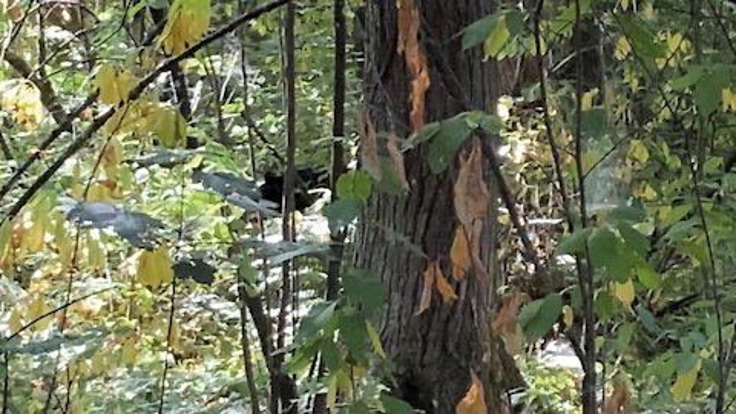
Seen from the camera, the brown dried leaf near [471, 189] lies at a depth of 2.1 metres.
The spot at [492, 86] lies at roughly 2.9 metres from the camera.
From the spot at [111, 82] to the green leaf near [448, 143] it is 0.7 metres.
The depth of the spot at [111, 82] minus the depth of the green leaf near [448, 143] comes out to 0.5 metres.
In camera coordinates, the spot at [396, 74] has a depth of 2.8 metres.
